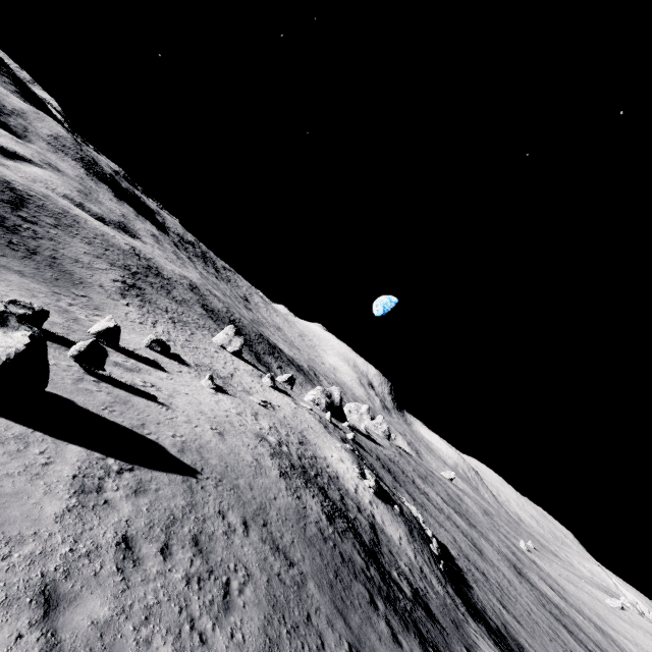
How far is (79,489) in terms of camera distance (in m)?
8.50

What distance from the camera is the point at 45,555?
6398 mm

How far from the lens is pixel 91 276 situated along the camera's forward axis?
46594mm

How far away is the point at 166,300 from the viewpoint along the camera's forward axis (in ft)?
216

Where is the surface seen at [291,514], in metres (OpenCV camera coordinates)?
(-1.62, 8.99, 15.51)

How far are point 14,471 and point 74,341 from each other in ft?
57.0

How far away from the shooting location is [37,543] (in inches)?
257

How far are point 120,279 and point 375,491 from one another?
170 ft

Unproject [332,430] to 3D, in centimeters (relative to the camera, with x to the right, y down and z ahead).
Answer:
(107, 1682, 5250)

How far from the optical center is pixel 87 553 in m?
6.97

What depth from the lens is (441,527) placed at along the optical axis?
54.5 metres

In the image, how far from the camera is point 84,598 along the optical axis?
6.10m

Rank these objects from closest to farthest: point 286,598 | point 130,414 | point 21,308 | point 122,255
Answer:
1. point 286,598
2. point 130,414
3. point 21,308
4. point 122,255

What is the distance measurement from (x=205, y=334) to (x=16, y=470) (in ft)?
191

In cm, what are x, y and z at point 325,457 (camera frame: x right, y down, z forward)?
(-5, 1343, 3319)

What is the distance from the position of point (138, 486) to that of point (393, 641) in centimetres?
1095

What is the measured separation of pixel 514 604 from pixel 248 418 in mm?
48128

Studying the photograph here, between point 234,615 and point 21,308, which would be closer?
point 234,615

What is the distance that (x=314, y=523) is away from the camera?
1659 cm

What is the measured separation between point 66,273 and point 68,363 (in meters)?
32.7

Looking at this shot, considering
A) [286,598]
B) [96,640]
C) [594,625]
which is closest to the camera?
[96,640]

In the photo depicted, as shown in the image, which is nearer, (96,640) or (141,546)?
(96,640)

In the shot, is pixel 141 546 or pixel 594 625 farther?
pixel 594 625
